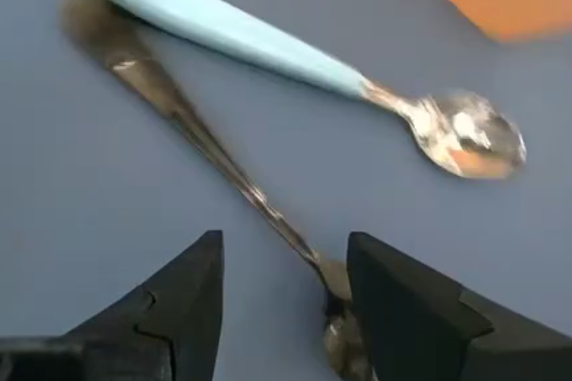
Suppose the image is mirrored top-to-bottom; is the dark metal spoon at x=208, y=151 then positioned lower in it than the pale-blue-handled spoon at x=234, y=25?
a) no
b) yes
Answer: a
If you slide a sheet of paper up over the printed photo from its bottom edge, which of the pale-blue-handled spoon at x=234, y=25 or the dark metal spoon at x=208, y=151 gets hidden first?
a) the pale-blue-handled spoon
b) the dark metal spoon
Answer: b
